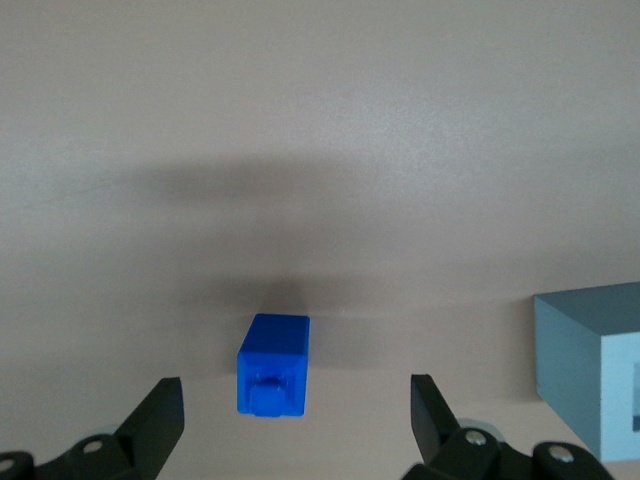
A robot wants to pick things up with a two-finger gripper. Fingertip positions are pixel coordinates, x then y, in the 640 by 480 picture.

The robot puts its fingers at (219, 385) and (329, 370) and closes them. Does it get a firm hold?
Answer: Yes

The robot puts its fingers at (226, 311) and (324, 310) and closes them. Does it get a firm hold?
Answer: No

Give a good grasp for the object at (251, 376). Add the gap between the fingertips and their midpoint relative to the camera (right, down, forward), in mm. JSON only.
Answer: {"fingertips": [[227, 368], [322, 371]], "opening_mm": 68, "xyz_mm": [-35, 92, 272]}

